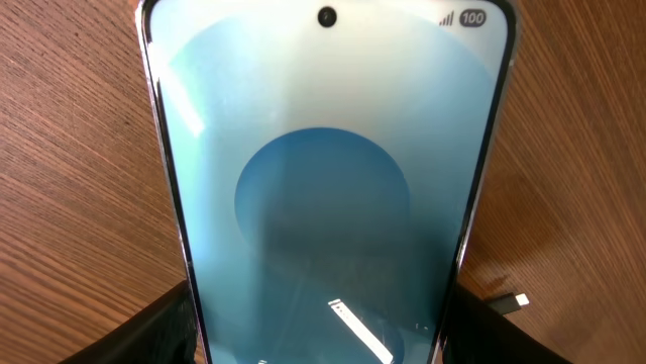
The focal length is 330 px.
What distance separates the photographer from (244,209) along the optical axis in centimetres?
7.7

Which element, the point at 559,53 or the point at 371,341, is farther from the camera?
the point at 559,53

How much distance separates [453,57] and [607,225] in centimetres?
25.5

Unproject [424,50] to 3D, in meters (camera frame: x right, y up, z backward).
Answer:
(0.019, 0.025, -0.062)

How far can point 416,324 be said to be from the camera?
0.292 ft

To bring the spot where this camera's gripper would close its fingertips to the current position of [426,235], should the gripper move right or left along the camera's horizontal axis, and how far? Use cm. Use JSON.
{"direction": "right", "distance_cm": 2.5}

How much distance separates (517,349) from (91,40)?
178 mm

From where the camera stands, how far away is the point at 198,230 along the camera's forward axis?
0.262 ft

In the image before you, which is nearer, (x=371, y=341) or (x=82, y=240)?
(x=371, y=341)

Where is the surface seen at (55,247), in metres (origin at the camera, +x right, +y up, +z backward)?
(-0.143, -0.034, -0.172)

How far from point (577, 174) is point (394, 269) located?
0.196 m

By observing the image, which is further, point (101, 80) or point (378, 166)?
point (101, 80)

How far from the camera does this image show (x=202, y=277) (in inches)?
3.35

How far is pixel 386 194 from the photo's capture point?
7.3 centimetres

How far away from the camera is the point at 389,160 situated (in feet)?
0.231

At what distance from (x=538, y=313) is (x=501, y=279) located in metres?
0.063

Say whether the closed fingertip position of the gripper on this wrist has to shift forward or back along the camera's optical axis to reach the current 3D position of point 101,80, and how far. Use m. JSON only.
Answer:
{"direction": "forward", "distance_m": 0.047}

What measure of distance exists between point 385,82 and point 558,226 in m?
0.228

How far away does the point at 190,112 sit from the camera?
0.222 ft

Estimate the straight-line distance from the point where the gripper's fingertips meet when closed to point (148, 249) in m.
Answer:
0.129

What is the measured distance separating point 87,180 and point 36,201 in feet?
0.091

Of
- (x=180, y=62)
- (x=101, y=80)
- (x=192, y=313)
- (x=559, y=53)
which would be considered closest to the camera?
(x=180, y=62)

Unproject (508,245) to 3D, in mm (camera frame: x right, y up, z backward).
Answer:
(128, -43, -225)

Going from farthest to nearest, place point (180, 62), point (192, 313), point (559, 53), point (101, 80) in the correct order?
point (559, 53)
point (101, 80)
point (192, 313)
point (180, 62)

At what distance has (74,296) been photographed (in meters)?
0.186

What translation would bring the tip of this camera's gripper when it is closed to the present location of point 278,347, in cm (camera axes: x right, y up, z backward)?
(-1.2, -1.5, -0.1)

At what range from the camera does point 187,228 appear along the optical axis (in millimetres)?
80
